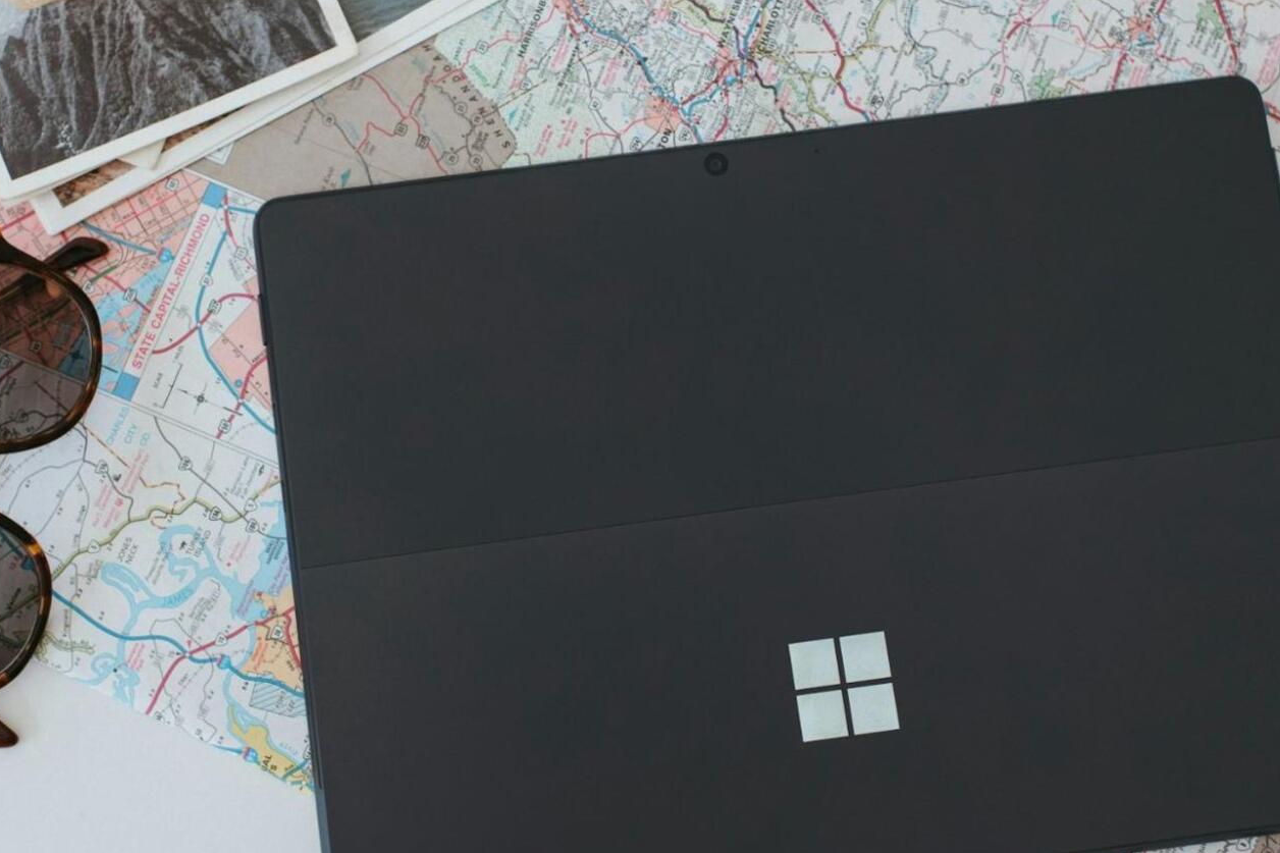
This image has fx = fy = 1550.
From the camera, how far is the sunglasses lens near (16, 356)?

17.3 inches

